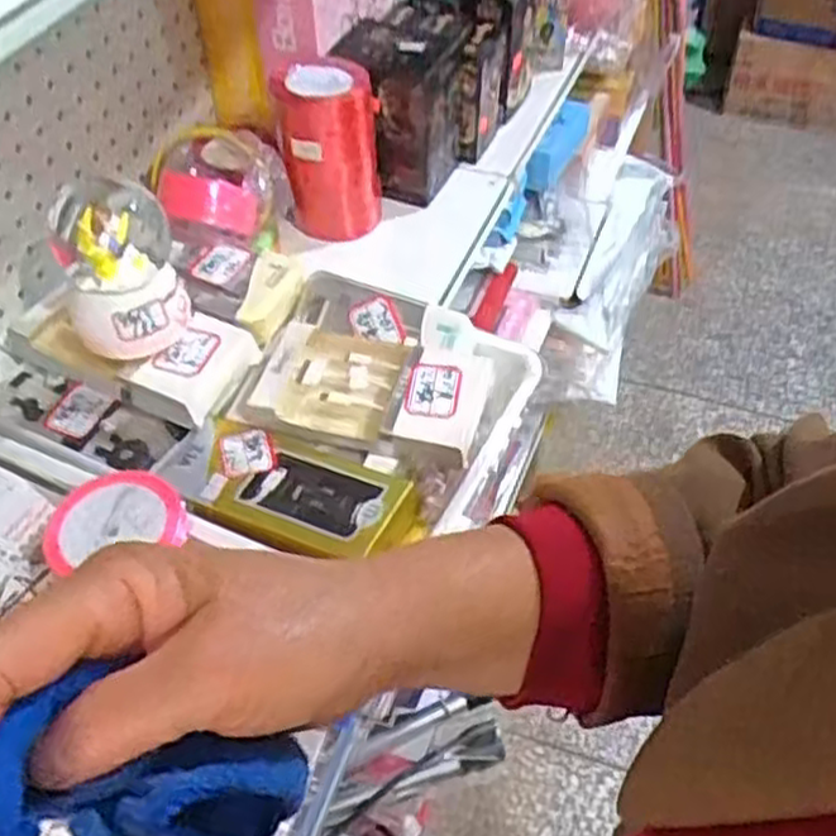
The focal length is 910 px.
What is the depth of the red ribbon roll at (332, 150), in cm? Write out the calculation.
Edges: (321, 58), (345, 241)
Real size ≈ 16.9 cm
Size in pixels = √((345 - 321)² + (241 - 58)²) = 185 px
Distance from the camera = focal length × real size / size in pixels = 910 × 16.9 / 185 = 83.1 cm
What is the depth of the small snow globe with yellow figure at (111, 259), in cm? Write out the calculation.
Edges: (92, 178), (142, 361)
Real size ≈ 13.0 cm
Size in pixels = √((142 - 92)² + (361 - 178)²) = 190 px
Distance from the camera = focal length × real size / size in pixels = 910 × 13.0 / 190 = 62.3 cm
